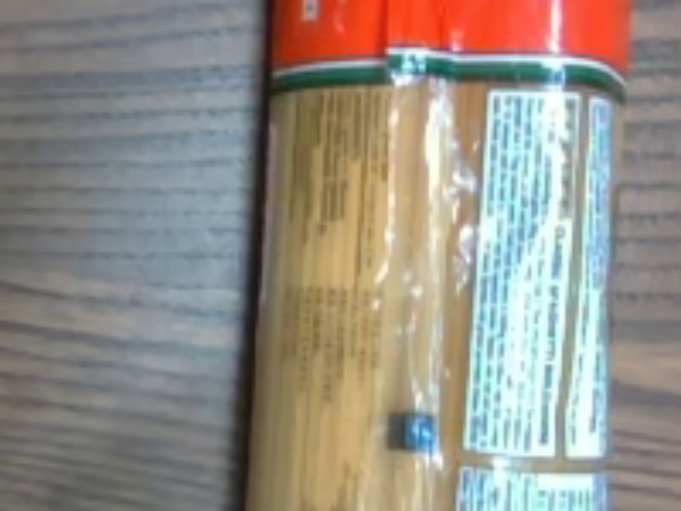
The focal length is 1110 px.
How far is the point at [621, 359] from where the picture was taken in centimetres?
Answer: 29.4 cm
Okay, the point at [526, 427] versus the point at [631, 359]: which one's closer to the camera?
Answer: The point at [526, 427]
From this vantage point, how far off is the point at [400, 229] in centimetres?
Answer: 23.8 cm
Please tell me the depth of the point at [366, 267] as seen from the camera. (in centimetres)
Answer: 23.8 cm
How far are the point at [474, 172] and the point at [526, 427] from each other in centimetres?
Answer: 5.3 cm
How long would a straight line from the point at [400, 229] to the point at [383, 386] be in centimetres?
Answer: 3.3 cm
